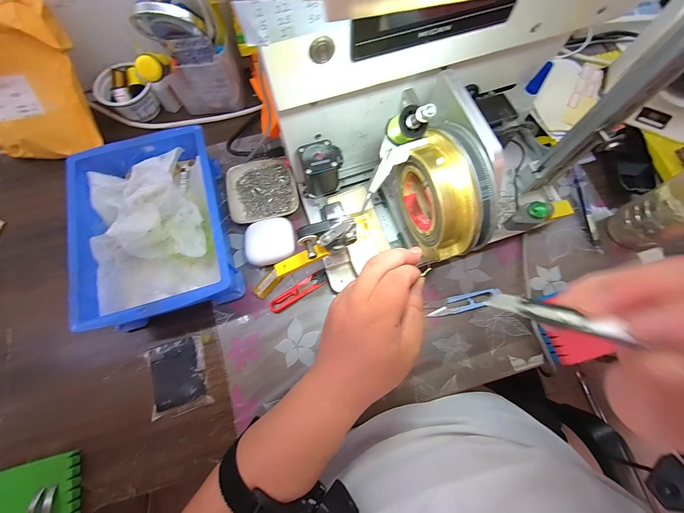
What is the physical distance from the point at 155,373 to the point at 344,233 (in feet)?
1.020

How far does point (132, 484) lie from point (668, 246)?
2.558 feet

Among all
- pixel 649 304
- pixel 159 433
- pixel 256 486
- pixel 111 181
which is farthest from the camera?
pixel 111 181

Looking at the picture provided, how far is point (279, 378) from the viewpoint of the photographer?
1.228ft

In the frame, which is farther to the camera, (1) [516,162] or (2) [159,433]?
(1) [516,162]

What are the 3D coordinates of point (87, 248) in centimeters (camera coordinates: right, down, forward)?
(-31.5, -1.1, 36.7)

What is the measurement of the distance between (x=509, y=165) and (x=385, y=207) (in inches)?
7.72

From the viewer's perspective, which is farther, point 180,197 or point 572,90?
point 572,90

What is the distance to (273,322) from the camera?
1.302 ft

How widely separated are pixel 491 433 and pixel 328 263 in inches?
9.94

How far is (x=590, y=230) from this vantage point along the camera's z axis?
42.2cm

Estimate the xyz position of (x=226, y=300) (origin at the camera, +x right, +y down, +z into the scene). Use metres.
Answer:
(-0.155, 0.059, 0.396)

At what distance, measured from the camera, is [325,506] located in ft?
0.767

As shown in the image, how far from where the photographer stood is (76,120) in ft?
1.456

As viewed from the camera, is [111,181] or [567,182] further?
[567,182]

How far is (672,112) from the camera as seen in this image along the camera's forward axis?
437mm

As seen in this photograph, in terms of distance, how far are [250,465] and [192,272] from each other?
0.824 ft

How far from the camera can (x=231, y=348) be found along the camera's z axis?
391 mm

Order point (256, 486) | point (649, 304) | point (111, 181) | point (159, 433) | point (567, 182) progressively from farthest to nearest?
point (567, 182)
point (111, 181)
point (159, 433)
point (256, 486)
point (649, 304)

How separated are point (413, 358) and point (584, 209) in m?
0.392

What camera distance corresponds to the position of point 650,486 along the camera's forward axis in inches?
8.40

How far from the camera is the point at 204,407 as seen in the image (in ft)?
1.215

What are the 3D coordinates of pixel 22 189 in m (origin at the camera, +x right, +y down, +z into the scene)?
(-0.508, -0.107, 0.471)
